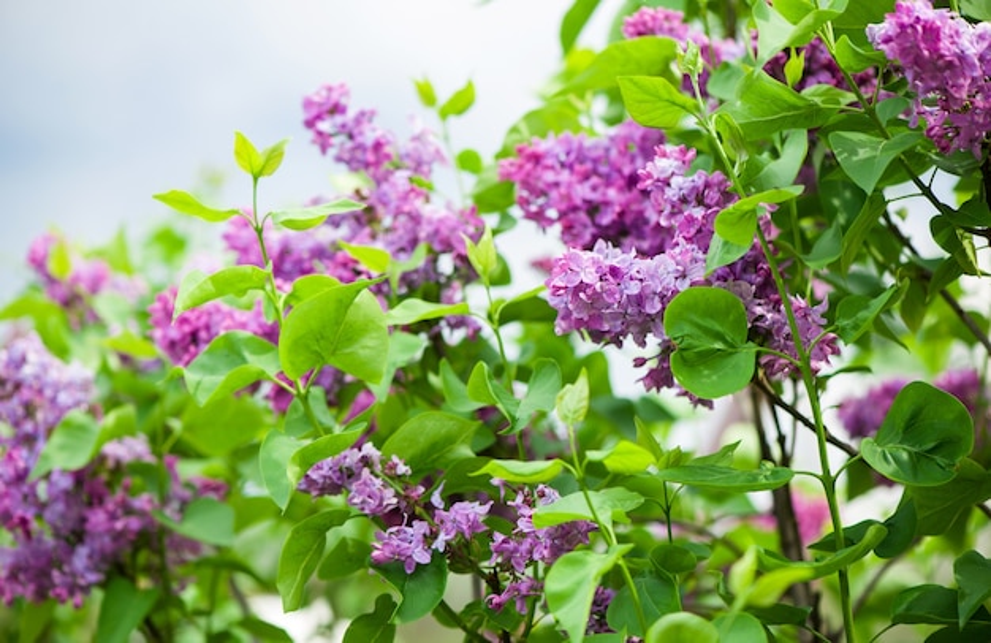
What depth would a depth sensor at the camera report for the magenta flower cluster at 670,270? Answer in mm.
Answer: 870 mm
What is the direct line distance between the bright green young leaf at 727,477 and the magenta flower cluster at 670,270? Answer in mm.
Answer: 109 mm
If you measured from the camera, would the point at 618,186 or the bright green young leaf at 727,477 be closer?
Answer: the bright green young leaf at 727,477
